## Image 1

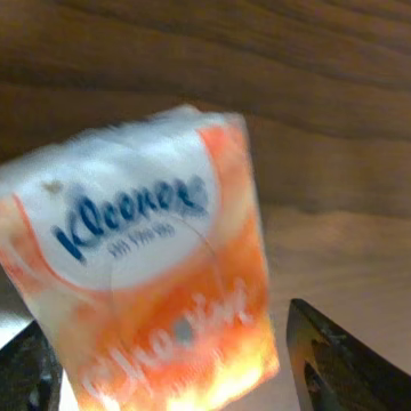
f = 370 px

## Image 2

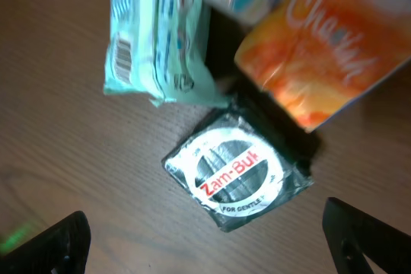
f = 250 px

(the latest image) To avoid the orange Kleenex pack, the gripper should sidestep left.
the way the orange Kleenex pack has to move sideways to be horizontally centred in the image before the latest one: right.
